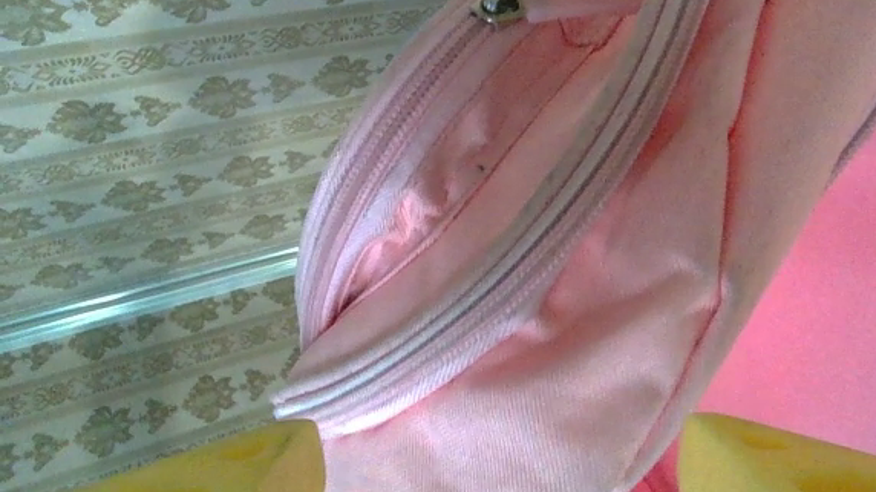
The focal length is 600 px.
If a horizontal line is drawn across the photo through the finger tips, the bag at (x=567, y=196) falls above it.
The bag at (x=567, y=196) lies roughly 6.1 cm from the fingertips.
